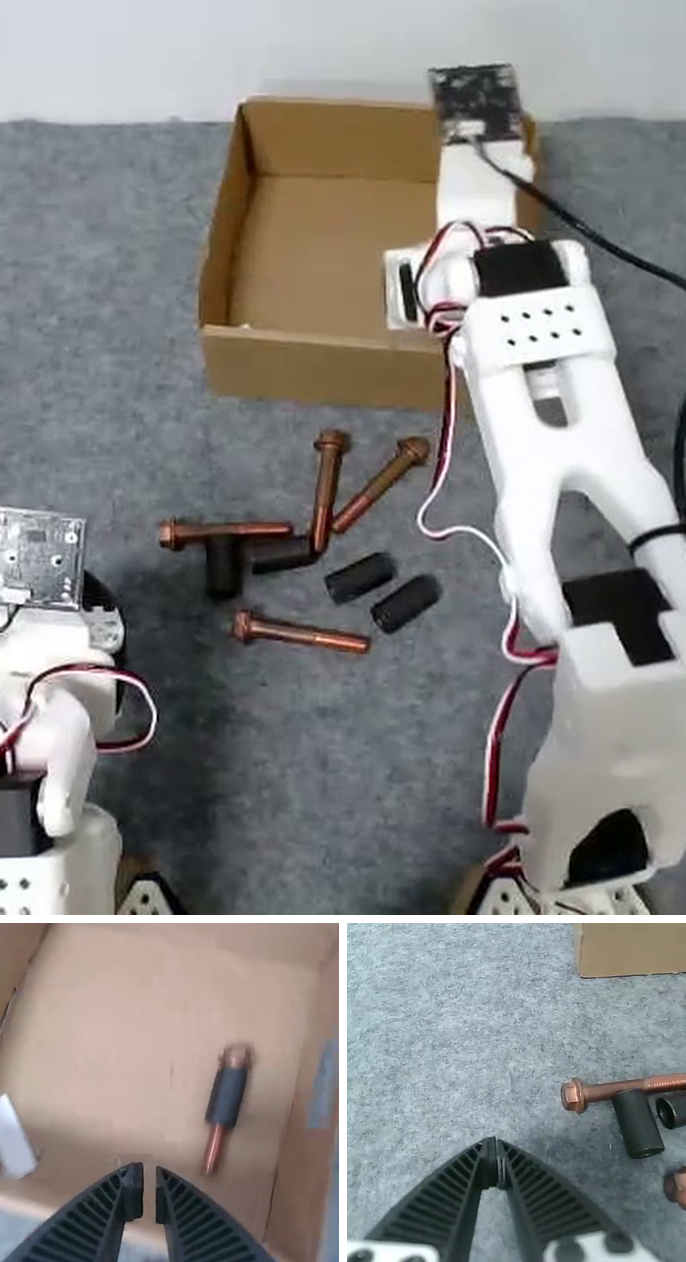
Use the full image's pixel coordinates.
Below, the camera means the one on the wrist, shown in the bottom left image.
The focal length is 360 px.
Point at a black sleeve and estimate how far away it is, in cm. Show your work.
Position in the image: (226, 1103)
Edge pixels: (220, 1124), (233, 1068)
Apparent size = √((233 − 220)² + (1124 − 1068)²) = 57 px
Real size ≈ 3.3 cm
Depth = focal length × real size / apparent size = 360 × 3.3 / 57 = 20.8 cm
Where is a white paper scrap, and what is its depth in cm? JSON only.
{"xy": [9, 1135], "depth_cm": 21.6}
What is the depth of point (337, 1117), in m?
0.152
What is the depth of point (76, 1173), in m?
0.213
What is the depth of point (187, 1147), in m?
0.213
